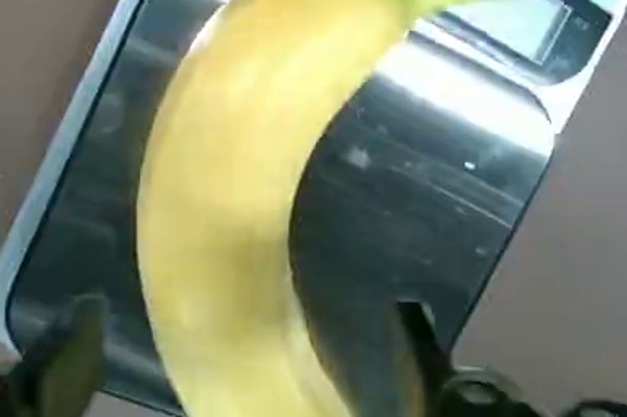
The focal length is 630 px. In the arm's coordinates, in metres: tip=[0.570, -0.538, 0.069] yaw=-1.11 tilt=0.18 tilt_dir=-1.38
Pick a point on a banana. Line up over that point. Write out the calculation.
Banana: at (286, 52)
Spot straight below the gripper: (247, 308)
Gap right in the picture ~ 0.011 m
Gap up in the picture ~ 0.065 m
Picture right, in the arm's axes = (cos(yaw), sin(yaw)) = (cos(-1.11), sin(-1.11)) = (0.445, -0.896)
Picture up, in the arm's axes = (-sin(yaw), cos(yaw)) = (0.896, 0.445)
Move = gap right * picture right + gap up * picture up = 0.011 * (0.445, -0.896) + 0.065 * (0.896, 0.445) = (0.063, 0.019) m
New position = tip + move = (0.570, -0.538) + (0.063, 0.019) = (0.633, -0.519) m
Length of the move = sqrt(0.063**2 + 0.019**2) = 0.066 m
Lined up before the move (within 0.02 m)? 0.066 >= 0.02, so no
